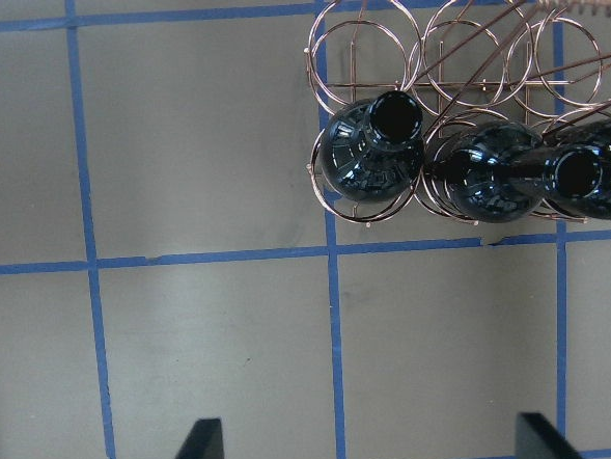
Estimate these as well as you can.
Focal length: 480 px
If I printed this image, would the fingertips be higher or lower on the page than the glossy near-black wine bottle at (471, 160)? lower
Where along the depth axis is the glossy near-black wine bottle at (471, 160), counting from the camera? 32.2 cm
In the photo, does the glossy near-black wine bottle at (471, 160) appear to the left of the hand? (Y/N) N
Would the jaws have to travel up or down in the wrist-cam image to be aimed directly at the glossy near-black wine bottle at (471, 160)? up
